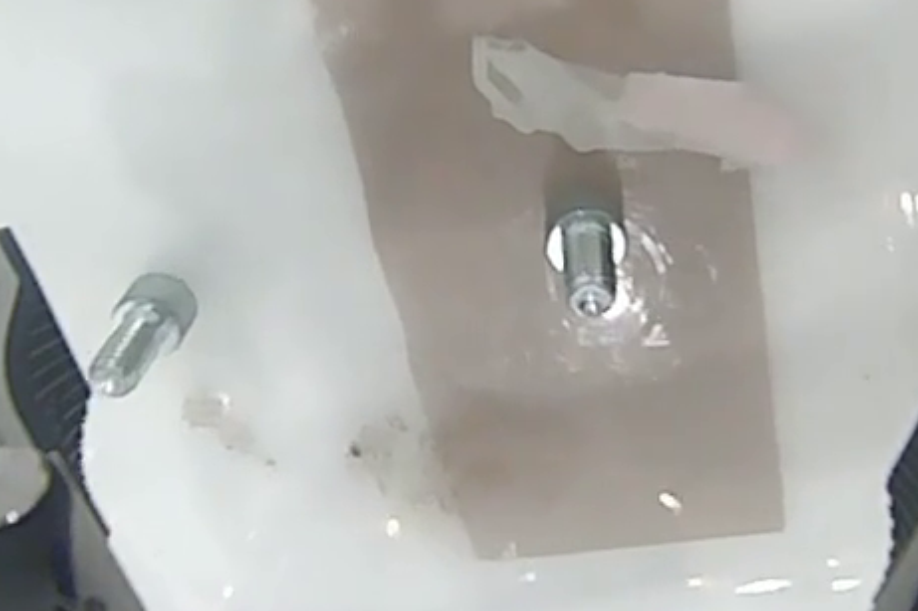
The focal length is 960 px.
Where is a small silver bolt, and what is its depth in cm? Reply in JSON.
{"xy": [156, 311], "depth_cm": 15.7}
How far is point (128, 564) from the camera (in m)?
0.198
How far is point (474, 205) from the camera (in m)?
0.153
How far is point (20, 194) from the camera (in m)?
0.154
